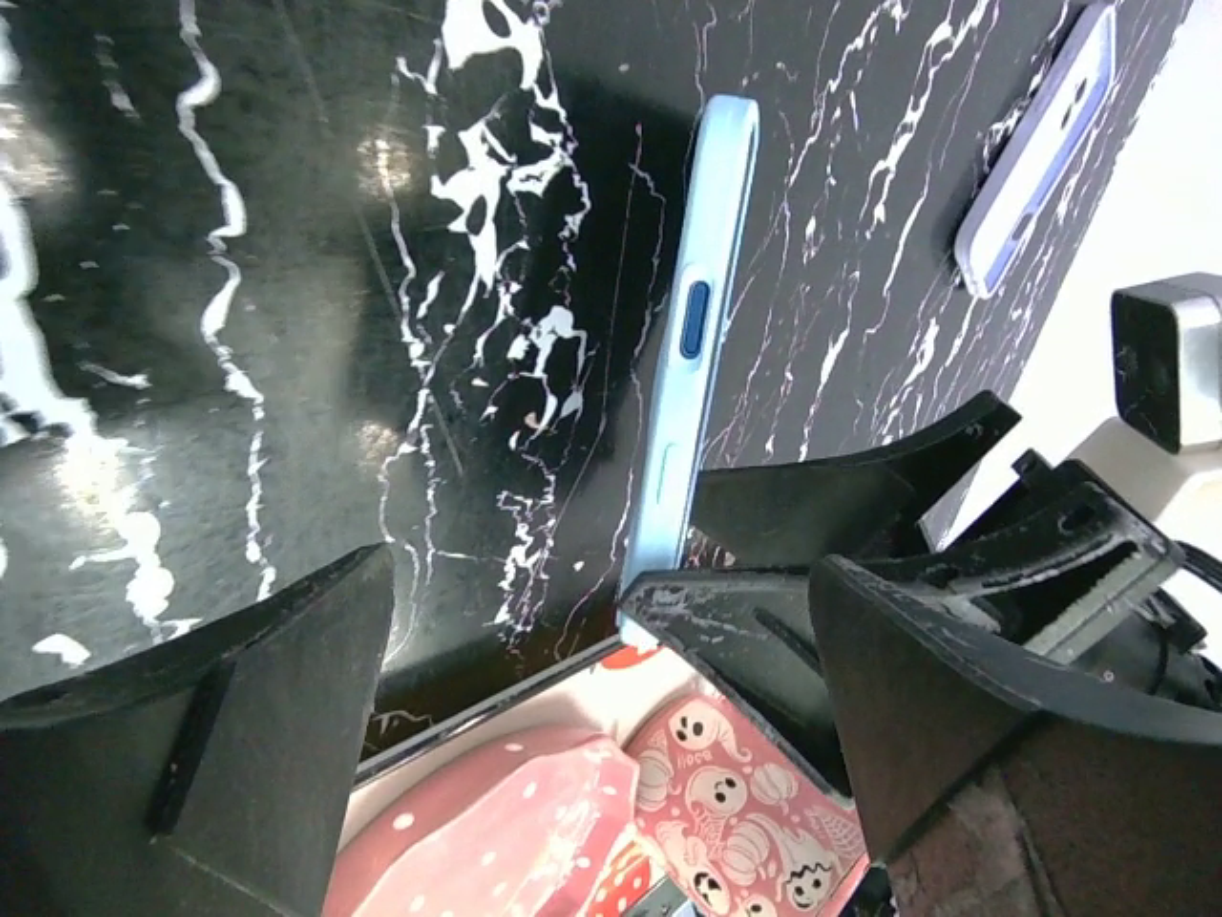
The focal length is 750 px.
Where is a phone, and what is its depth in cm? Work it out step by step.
Location: (728, 138)
Edges: (653, 569), (735, 99)
Size in pixels = √((735 − 653)² + (569 − 99)²) = 477 px
Physical size ≈ 11.7 cm
Depth = focal length × physical size ÷ size in pixels = 750 × 11.7 ÷ 477 = 18.4 cm
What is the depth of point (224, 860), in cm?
8.3
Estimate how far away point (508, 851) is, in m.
0.324
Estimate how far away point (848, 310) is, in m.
0.355
